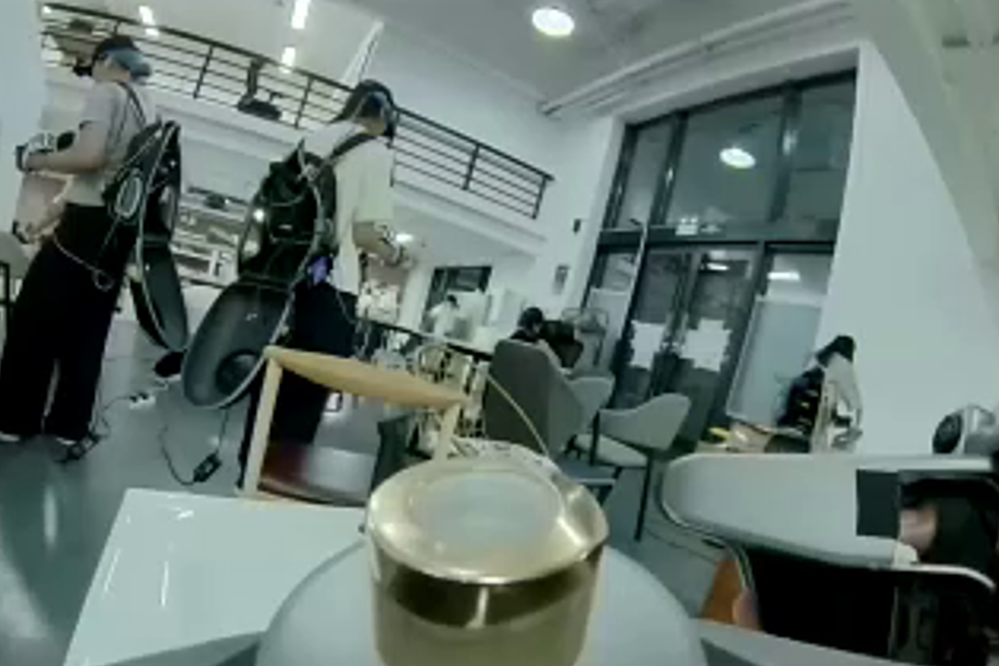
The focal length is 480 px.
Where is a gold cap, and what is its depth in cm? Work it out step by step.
Position in the image: (489, 553)
Opposite edges: (375, 578), (594, 578)
Apparent span = 594 - 375 = 219 px
True span ≈ 3.3 cm
Distance from the camera = focal length × true span / apparent span = 480 × 3.3 / 219 = 7.2 cm
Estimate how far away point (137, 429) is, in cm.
200.3
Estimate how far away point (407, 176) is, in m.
5.647
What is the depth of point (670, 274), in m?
5.343
